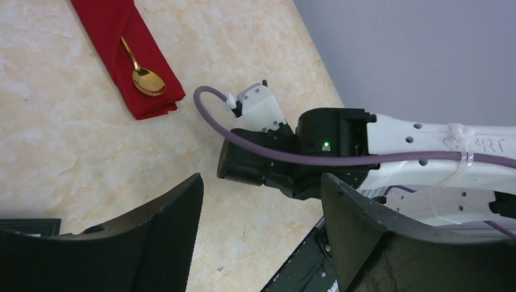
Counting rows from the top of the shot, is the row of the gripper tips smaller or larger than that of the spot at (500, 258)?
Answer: smaller
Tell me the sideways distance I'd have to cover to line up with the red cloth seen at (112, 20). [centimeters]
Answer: left by 21.6 cm
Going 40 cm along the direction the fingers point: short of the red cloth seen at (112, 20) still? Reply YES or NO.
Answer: NO
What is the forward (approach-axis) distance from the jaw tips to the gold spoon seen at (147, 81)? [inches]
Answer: approximately 9.0 in
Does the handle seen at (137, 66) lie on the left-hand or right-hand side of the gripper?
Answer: left
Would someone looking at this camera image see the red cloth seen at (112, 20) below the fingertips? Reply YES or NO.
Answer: NO
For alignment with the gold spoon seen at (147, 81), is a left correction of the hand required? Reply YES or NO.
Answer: YES
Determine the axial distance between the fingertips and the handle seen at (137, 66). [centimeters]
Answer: approximately 25.4 cm
